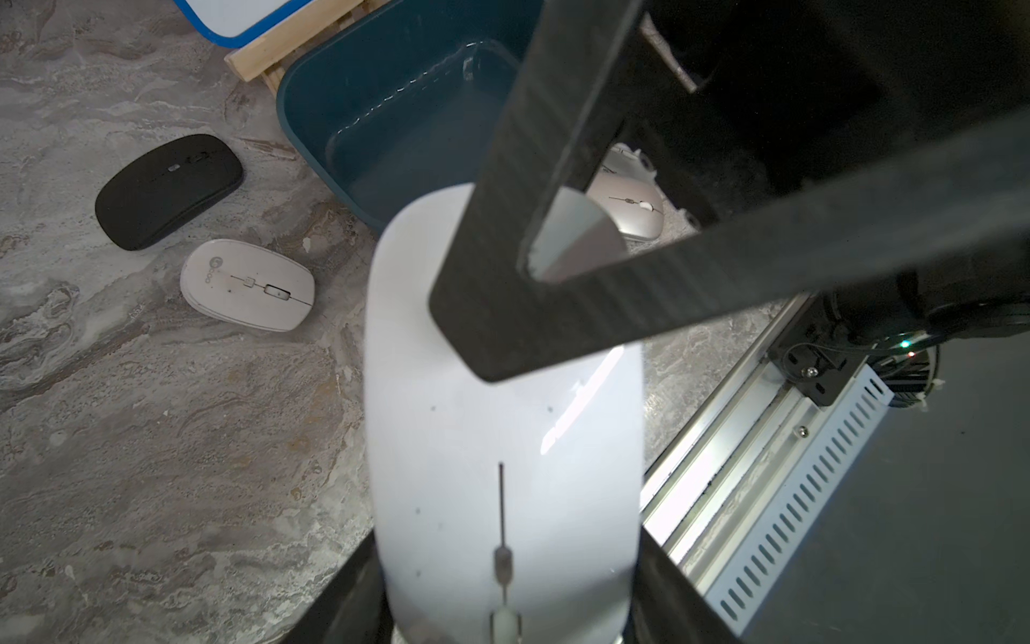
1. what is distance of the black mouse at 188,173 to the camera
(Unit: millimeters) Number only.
285
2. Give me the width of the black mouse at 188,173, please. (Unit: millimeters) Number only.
60
